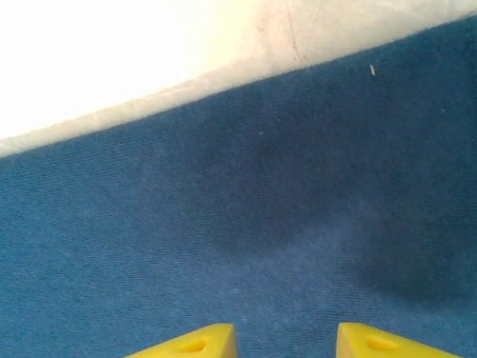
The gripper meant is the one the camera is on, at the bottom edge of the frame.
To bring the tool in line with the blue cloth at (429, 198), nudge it right.
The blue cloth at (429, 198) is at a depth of 9 cm.
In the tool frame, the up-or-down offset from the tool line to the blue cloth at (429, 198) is 3 cm up.
